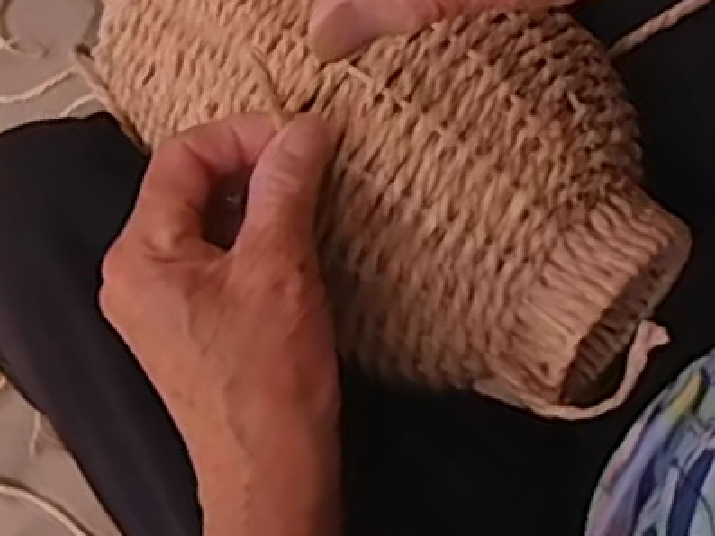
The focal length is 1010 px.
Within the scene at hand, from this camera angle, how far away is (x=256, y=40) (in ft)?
1.228

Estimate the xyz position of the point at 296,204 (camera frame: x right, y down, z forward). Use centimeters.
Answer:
(-1.9, -2.1, 30.9)

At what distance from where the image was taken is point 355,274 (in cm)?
35.2

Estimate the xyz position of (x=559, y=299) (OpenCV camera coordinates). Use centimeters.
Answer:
(7.0, 1.0, 35.6)

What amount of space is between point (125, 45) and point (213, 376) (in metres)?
0.197

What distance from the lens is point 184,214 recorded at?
0.306 m

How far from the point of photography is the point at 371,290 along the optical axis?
35.5cm

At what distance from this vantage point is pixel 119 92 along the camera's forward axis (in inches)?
17.33

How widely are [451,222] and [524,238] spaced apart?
2.8cm

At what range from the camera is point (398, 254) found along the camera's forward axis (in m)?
0.349

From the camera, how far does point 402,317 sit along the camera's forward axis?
1.187ft

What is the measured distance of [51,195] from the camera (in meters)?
0.397

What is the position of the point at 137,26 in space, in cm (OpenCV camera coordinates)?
(-9.4, -10.4, 42.0)

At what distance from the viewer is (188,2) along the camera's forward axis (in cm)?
40.1
